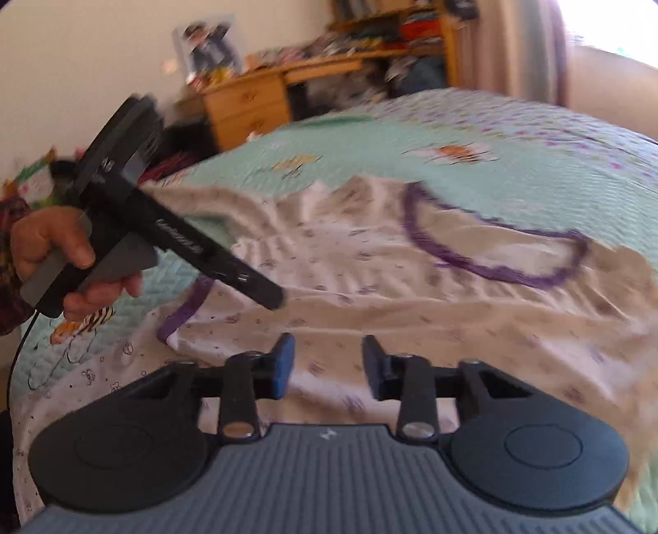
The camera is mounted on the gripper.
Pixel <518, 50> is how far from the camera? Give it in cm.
133 cm.
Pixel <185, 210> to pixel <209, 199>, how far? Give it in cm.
5 cm.
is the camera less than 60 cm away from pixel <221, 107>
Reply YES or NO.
NO.
